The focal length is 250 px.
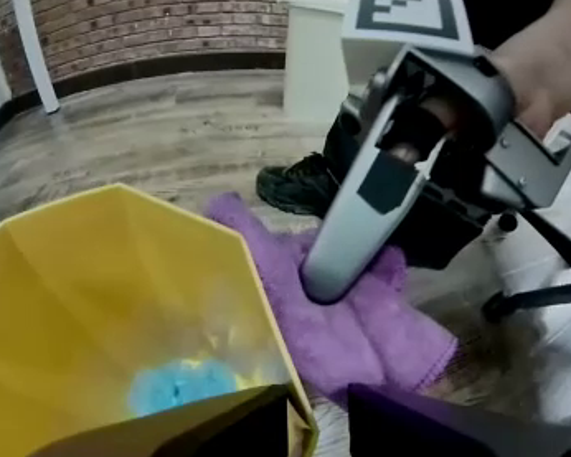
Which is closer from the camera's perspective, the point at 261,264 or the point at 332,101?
the point at 261,264

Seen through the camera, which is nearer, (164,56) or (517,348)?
(517,348)

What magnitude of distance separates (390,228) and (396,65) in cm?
7.4

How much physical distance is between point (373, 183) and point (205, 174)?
1.915 ft

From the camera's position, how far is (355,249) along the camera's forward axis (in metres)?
0.11

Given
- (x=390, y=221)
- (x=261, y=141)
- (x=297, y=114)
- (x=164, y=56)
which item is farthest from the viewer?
(x=164, y=56)

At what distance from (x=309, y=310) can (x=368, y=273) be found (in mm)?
40

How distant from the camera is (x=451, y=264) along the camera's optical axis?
0.49 m

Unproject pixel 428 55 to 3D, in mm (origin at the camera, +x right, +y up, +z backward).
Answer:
(61, 82, -93)

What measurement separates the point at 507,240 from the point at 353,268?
0.78 meters

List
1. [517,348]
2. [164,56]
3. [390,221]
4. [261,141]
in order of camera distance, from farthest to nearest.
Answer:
1. [164,56]
2. [261,141]
3. [517,348]
4. [390,221]

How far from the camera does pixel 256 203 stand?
56.5 cm

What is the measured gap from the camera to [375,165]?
0.10 meters

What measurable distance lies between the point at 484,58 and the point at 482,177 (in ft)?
0.20

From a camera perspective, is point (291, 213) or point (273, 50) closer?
point (291, 213)

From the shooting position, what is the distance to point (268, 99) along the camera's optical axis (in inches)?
38.90

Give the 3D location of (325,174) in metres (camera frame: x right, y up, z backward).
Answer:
(0.076, 0.106, -0.478)

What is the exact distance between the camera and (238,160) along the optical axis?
26.48 inches

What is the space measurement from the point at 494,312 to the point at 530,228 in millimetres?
536

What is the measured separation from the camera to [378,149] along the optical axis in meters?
0.10

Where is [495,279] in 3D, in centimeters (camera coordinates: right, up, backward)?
(51.1, -11.0, -47.3)

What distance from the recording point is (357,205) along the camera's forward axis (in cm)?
10.7

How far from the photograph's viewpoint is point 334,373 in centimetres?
9.9
